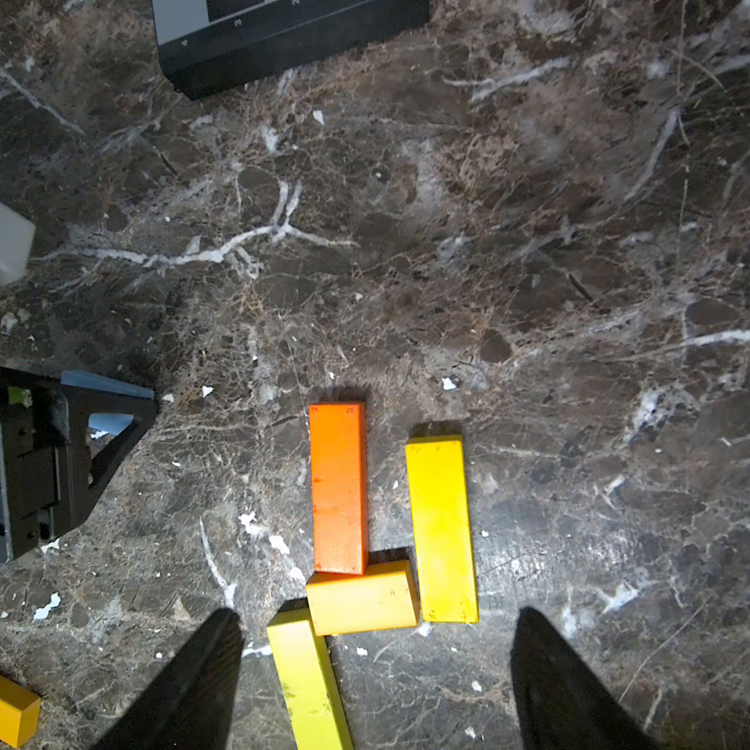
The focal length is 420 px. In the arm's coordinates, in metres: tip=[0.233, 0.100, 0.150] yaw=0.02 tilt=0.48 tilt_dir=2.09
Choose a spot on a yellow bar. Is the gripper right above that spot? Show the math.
Yellow bar: at (434, 454)
Spot straight below the gripper: (434, 476)
Error right in the image: about 0.000 m
Error up in the image: about 0.011 m
Image right, in the arm's axes = (cos(yaw), sin(yaw)) = (cos(0.02), sin(0.02)) = (1.000, 0.020)
Image up, in the arm's axes = (-sin(yaw), cos(yaw)) = (-0.020, 1.000)
Move = error right * image right + error up * image up = 0.000 * (1.000, 0.020) + 0.011 * (-0.020, 1.000) = (0.000, 0.011) m
New position = tip + move = (0.233, 0.100) + (0.000, 0.011) = (0.233, 0.111) m
Distance to move = sqrt(0.000^2 + 0.011^2) = 0.011 m
Lined up (within 0.02 m)? 0.011 < 0.02, so yes
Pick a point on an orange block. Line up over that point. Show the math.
Orange block: at (338, 420)
Spot straight below the gripper: (434, 476)
Error right in the image: about -0.053 m
Error up in the image: about 0.025 m
Image right, in the arm's axes = (cos(yaw), sin(yaw)) = (cos(0.02), sin(0.02)) = (1.000, 0.020)
Image up, in the arm's axes = (-sin(yaw), cos(yaw)) = (-0.020, 1.000)
Move = error right * image right + error up * image up = -0.053 * (1.000, 0.020) + 0.025 * (-0.020, 1.000) = (-0.053, 0.024) m
New position = tip + move = (0.233, 0.100) + (-0.053, 0.024) = (0.180, 0.124) m
Distance to move = sqrt((-0.053)^2 + 0.024^2) = 0.058 m
Lined up before moving (within 0.02 m)? 0.058 >= 0.02, so no
